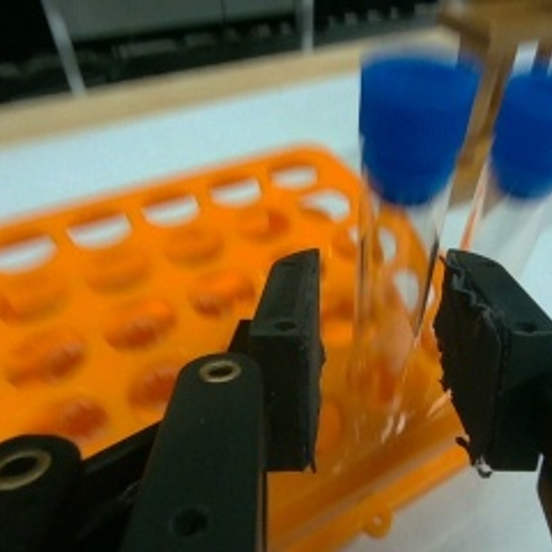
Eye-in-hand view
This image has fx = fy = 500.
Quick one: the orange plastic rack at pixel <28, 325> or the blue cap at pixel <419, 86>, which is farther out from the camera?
the orange plastic rack
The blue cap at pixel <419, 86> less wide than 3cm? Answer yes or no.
yes
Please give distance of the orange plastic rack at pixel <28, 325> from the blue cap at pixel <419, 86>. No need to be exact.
5in
